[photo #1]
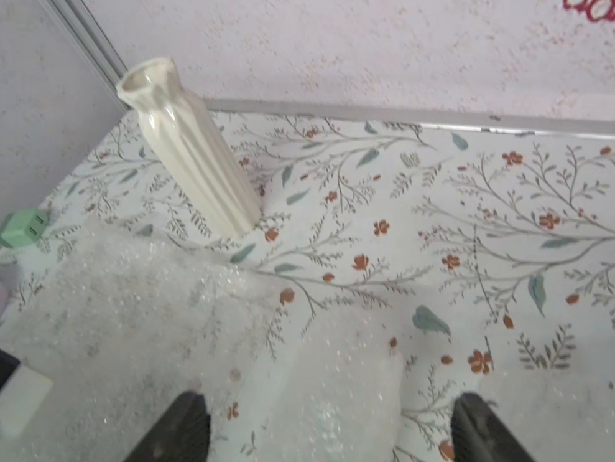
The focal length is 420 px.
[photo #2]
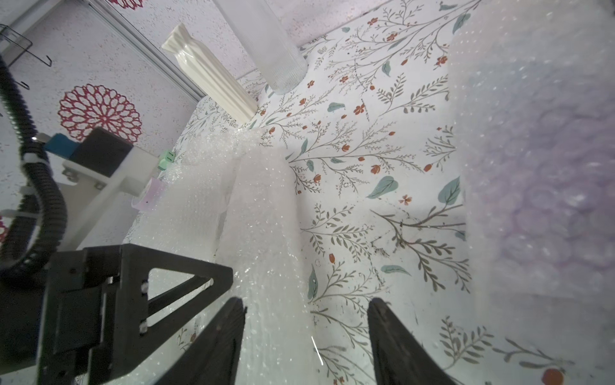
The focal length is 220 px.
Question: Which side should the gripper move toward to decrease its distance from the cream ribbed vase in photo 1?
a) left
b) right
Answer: a) left

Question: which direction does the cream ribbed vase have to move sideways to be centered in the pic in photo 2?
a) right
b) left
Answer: a) right

